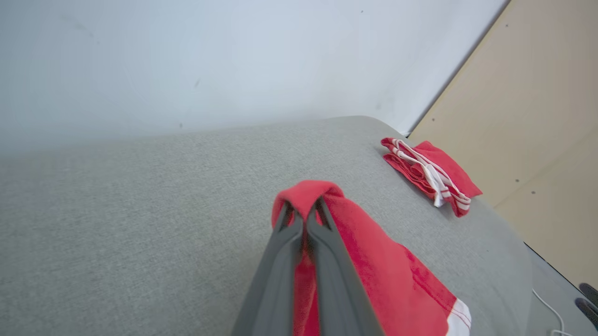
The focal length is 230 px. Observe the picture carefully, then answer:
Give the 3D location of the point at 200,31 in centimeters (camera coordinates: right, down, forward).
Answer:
(-16.2, -21.4, 38.3)

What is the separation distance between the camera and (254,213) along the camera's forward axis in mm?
243

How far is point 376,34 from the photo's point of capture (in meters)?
0.646

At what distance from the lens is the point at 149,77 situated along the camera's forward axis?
379 mm

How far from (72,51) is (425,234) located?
21.65 inches

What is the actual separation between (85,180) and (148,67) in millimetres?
231

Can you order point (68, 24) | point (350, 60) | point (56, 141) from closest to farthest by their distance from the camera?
point (68, 24) → point (56, 141) → point (350, 60)

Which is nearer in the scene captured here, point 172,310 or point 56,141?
point 172,310

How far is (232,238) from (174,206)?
0.066 m

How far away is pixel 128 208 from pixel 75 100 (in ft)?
0.845

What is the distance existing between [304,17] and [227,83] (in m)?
0.214

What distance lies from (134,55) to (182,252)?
32.3 cm

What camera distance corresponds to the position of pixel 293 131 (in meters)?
0.426

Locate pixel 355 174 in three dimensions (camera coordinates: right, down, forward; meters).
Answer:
(0.094, 0.024, 0.378)

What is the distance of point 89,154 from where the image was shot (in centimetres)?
24.6

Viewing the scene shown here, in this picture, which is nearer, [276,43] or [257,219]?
[257,219]

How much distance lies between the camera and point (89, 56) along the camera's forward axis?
1.026 feet

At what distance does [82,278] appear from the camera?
15.3 centimetres

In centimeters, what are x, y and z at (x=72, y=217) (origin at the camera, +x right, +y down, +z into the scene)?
(-18.7, 4.8, 18.4)

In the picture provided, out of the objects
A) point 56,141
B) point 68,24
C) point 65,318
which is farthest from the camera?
point 56,141

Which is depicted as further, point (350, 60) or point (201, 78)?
point (350, 60)

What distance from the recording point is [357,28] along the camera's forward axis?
1.937 feet

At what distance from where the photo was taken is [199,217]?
8.71 inches
